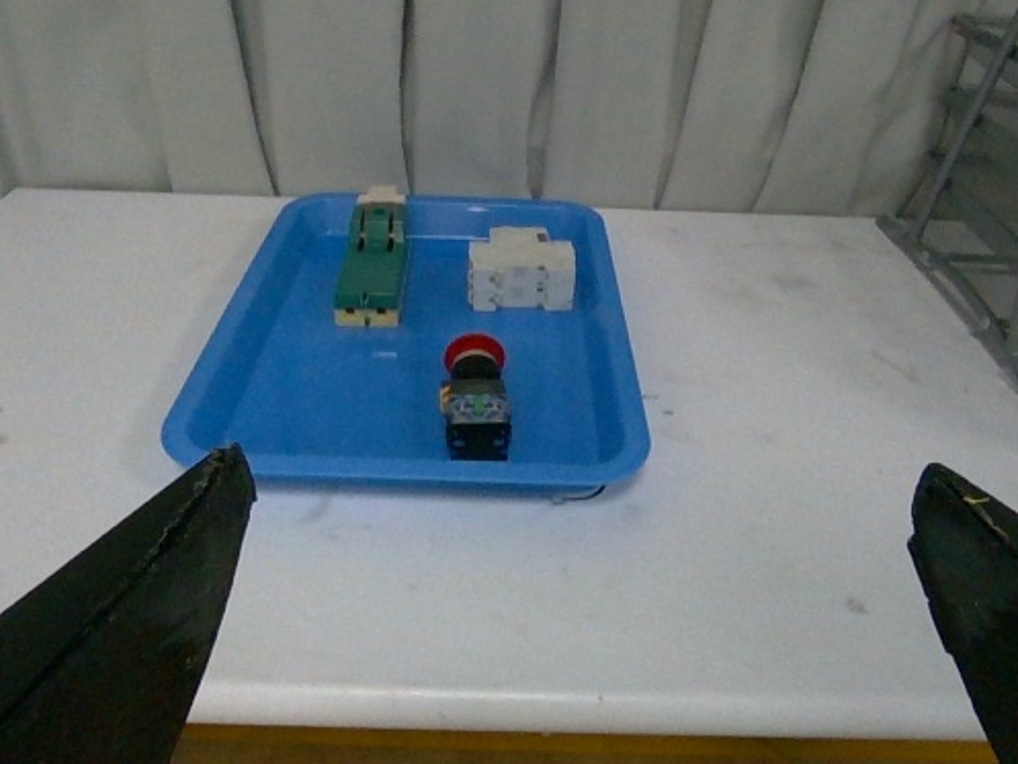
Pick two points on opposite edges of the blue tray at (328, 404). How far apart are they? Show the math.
Real span ≈ 26.0 cm
Edges: (214, 332), (630, 352)
Span in the image = √((630 - 214)² + (352 - 332)²) = 416 px
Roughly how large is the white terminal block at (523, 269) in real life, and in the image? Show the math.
Real span ≈ 7.4 cm
Edges: (470, 269), (574, 269)
Span in the image = 574 - 470 = 104 px
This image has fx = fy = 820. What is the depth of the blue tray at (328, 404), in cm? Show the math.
Depth = focal length × real span / span in the image = 820 × 26.0 / 416 = 51.2 cm
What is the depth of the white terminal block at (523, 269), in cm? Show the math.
Depth = focal length × real span / span in the image = 820 × 7.4 / 104 = 58.3 cm
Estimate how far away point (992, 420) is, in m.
0.51
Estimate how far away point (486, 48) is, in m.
0.66
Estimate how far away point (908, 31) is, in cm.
64.3
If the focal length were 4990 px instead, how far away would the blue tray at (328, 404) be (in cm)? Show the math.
Depth = focal length × real span / span in the image = 4990 × 26.0 / 416 = 311.9 cm
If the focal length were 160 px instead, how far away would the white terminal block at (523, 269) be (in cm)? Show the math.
Depth = focal length × real span / span in the image = 160 × 7.4 / 104 = 11.4 cm
